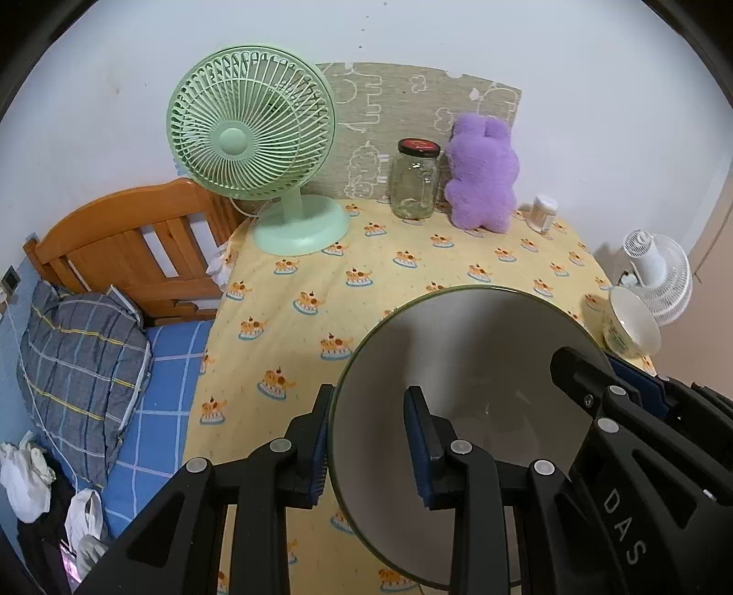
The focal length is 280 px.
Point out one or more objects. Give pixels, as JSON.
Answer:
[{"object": "wooden headboard", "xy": [124, 243]}]

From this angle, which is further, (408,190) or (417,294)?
(408,190)

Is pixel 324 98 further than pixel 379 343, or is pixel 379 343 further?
pixel 324 98

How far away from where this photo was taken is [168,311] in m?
0.731

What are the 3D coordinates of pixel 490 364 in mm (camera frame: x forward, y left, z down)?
(133, -62, 23)

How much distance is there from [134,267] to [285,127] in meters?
0.675

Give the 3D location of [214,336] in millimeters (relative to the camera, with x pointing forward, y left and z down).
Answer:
(327, 201, 22)

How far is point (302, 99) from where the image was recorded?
214mm

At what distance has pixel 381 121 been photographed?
0.413m

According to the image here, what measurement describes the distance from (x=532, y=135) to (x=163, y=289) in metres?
1.007

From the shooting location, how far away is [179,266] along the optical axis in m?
0.605

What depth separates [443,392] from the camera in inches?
5.44

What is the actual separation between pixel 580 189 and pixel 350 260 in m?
0.599

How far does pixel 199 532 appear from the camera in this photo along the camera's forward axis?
0.043 metres

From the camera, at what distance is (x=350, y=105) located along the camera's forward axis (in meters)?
0.384

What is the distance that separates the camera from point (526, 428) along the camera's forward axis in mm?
127

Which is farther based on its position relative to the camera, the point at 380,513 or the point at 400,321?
the point at 400,321
